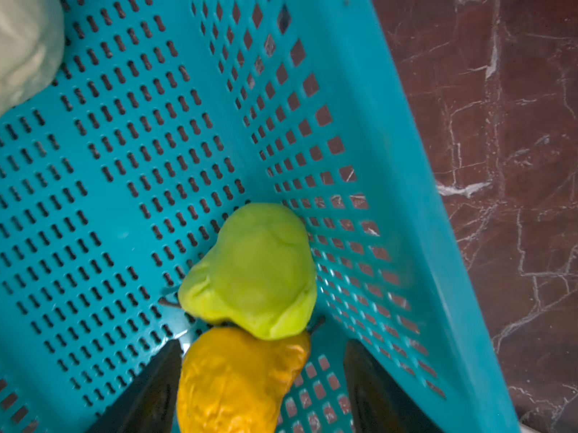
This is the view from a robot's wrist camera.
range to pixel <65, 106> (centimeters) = 13.5
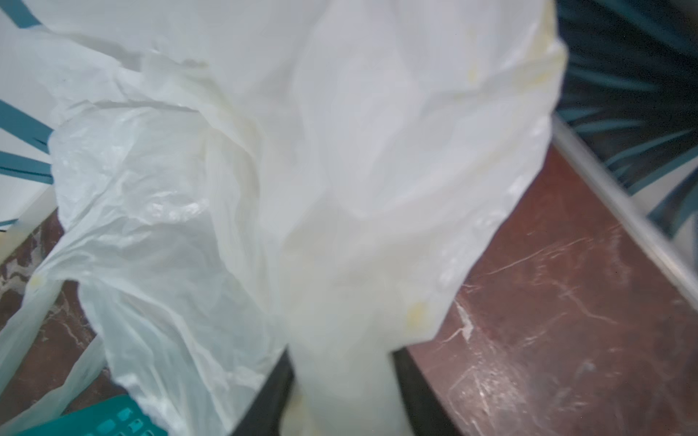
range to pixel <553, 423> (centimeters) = 15.6
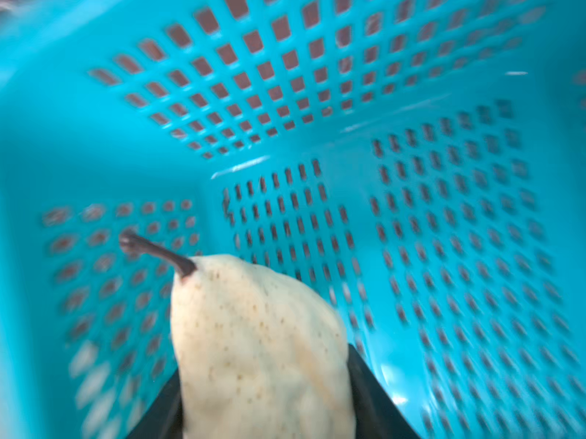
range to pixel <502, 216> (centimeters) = 14.6
